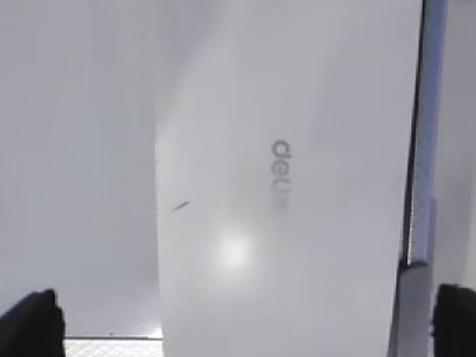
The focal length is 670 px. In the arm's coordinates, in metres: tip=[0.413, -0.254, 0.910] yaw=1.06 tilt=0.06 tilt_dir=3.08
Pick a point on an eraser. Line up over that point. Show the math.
Eraser: pixel (283, 148)
Going straight down, the gripper lands at: (246, 224)
Offset right in the image ≈ 0.008 m
Offset up in the image ≈ 0.020 m
Image right, in the arm's axes = (cos(yaw), sin(yaw)) = (cos(1.06), sin(1.06)) = (0.489, 0.872)
Image up, in the arm's axes = (-sin(yaw), cos(yaw)) = (-0.872, 0.489)
Move = offset right · image right + offset up · image up = 0.008 · (0.489, 0.872) + 0.020 · (-0.872, 0.489) = (-0.014, 0.017) m
Goal = tip + move = (0.413, -0.254) + (-0.014, 0.017) = (0.399, -0.237) m
Length of the move = √((-0.014)² + 0.017²) = 0.022 m
Lined up to begin with (within 0.02 m)? 0.022 ≥ 0.02, so no
